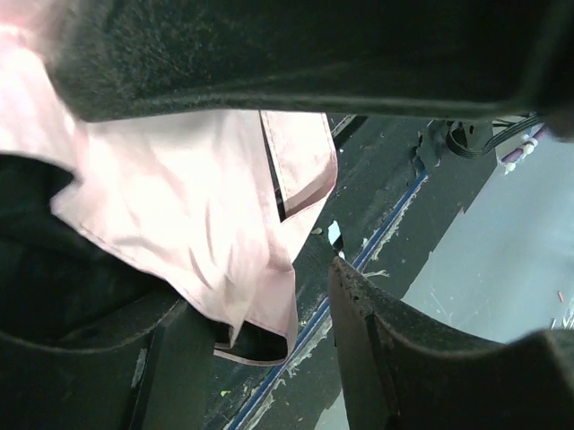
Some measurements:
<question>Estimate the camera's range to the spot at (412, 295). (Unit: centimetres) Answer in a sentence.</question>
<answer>The range from the camera to the spot at (412, 295) is 26.8 centimetres.</answer>
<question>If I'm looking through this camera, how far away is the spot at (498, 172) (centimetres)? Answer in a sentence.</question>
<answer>Seen from the camera, the spot at (498, 172) lies at a depth of 33.3 centimetres.</answer>
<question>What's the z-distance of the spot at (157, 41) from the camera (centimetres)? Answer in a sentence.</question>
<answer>Seen from the camera, the spot at (157, 41) lies at a depth of 6.4 centimetres.</answer>
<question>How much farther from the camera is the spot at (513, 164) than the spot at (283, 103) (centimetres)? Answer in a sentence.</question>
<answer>With the spot at (283, 103) set to zero depth, the spot at (513, 164) sits at 27.5 centimetres.</answer>
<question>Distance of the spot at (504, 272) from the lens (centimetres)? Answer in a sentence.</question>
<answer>The camera sees the spot at (504, 272) at a depth of 38.2 centimetres.</answer>
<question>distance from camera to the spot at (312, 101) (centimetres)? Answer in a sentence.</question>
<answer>The spot at (312, 101) sits 6.9 centimetres from the camera.</answer>
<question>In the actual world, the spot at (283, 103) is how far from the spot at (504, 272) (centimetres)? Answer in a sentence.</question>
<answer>In the real scene, the spot at (283, 103) and the spot at (504, 272) are separated by 38.6 centimetres, point to point.</answer>
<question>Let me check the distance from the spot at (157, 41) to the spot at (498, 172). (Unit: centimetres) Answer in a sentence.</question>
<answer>distance from the spot at (157, 41) to the spot at (498, 172) is roughly 33.6 centimetres</answer>
